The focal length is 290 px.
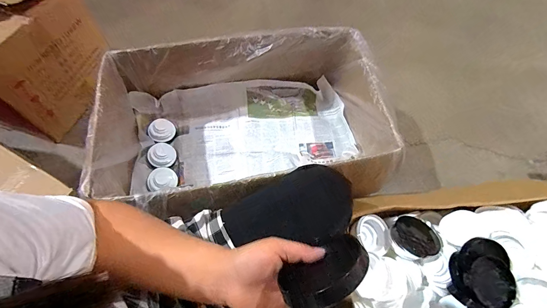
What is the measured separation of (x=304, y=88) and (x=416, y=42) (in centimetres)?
66.9

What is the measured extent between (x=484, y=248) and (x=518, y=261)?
2.91 inches

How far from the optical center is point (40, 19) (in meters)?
0.773

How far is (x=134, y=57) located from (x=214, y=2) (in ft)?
2.939

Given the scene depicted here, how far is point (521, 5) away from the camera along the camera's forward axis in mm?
1459

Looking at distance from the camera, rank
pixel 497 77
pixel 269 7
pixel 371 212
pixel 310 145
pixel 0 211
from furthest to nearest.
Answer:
1. pixel 269 7
2. pixel 497 77
3. pixel 310 145
4. pixel 371 212
5. pixel 0 211

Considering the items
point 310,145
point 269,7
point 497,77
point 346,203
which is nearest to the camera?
point 346,203

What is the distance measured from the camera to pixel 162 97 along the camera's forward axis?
2.989 ft

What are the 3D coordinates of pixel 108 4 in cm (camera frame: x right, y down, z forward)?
(-84.6, -76.9, 150.7)

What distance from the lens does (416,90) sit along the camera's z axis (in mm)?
1195

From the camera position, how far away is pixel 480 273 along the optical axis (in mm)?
514

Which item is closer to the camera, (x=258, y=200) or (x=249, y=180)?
(x=258, y=200)

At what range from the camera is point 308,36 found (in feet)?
2.717

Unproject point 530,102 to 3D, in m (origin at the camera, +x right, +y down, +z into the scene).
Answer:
(1.041, -0.210, 1.192)

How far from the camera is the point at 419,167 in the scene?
92.6 cm

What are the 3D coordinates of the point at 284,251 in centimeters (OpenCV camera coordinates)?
(1.1, 10.1, 30.4)

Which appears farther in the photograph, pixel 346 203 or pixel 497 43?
pixel 497 43

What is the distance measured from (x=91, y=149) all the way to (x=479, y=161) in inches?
46.74

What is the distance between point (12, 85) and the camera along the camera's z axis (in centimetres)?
81.2

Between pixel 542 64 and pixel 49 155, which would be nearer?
pixel 49 155

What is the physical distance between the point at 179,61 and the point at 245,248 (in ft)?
2.138

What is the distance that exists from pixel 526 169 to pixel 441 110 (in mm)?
344

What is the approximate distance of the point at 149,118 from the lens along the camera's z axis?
94.0cm
